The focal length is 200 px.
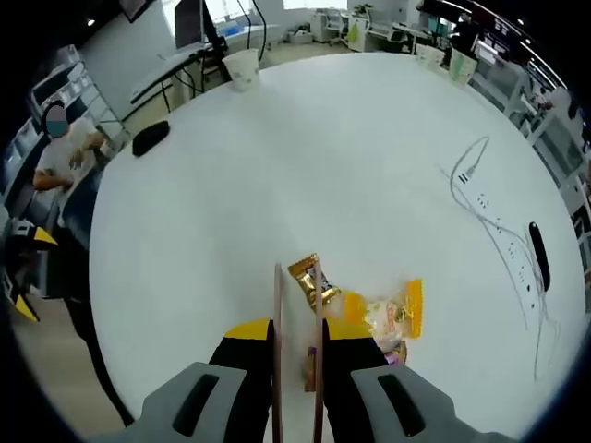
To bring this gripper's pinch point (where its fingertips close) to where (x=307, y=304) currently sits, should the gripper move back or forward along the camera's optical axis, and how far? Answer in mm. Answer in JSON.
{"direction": "forward", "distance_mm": 26}

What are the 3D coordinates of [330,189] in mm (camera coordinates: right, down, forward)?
(33, -40, 197)

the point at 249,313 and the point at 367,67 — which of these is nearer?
the point at 249,313

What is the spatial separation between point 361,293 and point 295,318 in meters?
0.06

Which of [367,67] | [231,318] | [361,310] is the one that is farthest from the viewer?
[367,67]

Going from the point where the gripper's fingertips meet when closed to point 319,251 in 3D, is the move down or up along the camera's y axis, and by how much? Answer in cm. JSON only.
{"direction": "up", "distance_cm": 3.5}

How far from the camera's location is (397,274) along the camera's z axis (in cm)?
15.5

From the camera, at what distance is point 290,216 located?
18.9cm

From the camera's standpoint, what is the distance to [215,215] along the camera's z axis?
19.9 cm

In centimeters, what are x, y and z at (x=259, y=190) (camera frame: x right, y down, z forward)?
(-4.2, -4.1, 20.6)

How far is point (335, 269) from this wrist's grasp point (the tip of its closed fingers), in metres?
0.05

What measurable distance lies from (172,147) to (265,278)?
0.29m

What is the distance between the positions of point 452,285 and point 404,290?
0.209 feet

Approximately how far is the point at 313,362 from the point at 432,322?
0.11 m

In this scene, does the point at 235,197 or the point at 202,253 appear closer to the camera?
the point at 202,253

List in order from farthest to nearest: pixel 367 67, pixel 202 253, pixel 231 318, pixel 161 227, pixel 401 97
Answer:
pixel 367 67
pixel 401 97
pixel 161 227
pixel 202 253
pixel 231 318

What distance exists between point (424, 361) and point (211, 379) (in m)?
0.17

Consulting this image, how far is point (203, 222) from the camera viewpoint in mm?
197

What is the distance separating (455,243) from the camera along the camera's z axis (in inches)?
6.20

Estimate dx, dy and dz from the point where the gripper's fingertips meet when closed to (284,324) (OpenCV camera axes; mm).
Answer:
(-22, 25, 21)

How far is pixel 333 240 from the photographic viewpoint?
0.17 meters

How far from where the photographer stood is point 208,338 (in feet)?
0.48

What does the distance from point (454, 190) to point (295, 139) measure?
0.21 meters

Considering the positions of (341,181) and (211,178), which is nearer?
(341,181)

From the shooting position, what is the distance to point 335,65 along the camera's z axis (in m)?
0.35

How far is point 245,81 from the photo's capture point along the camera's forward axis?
29.9cm

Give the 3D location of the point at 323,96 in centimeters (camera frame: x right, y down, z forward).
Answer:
(4.4, -22.6, 27.8)
